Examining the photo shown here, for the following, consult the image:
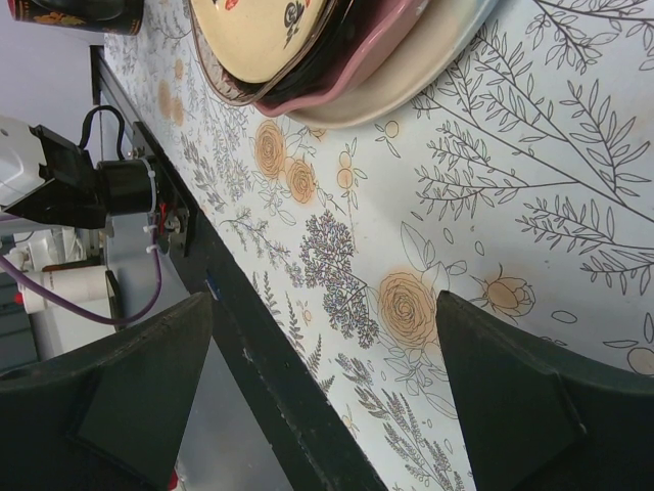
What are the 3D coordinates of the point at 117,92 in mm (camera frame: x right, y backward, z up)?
(-300, -567, 224)

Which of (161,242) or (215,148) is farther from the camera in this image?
(161,242)

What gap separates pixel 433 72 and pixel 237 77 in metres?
0.10

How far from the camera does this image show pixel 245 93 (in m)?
0.20

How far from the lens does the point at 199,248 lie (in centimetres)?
41.6

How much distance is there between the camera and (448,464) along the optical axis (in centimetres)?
19.8

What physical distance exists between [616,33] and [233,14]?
0.18 m

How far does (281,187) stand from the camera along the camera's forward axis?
27.3cm

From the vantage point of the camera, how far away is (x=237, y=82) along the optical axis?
210mm

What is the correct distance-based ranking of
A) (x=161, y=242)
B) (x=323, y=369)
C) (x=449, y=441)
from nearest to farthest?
(x=449, y=441), (x=323, y=369), (x=161, y=242)

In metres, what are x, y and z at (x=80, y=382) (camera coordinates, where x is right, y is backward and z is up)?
(-0.044, -0.071, -0.024)

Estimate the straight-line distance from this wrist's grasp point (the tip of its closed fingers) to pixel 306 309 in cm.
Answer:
13.0

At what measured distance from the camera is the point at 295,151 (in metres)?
0.25

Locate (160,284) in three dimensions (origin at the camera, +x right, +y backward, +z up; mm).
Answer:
(-227, -545, -47)

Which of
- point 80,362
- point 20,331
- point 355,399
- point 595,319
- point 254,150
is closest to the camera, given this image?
point 80,362

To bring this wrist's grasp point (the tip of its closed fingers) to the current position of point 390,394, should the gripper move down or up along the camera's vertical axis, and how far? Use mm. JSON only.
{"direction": "down", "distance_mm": 61}

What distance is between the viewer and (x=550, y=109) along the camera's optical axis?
134 mm

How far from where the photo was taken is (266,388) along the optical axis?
13.68 inches

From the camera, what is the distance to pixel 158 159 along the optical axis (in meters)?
0.46

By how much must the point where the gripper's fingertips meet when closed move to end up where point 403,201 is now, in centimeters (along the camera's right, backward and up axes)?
(3.7, -4.2, 4.2)

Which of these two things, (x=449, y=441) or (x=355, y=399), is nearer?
(x=449, y=441)

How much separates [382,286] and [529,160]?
0.10 meters

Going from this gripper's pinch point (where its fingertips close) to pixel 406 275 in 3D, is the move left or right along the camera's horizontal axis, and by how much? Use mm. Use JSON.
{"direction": "right", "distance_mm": 40}

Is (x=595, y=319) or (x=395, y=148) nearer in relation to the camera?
(x=595, y=319)

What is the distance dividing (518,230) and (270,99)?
0.13 metres

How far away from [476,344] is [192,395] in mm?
88

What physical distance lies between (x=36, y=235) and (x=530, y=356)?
1.50 m
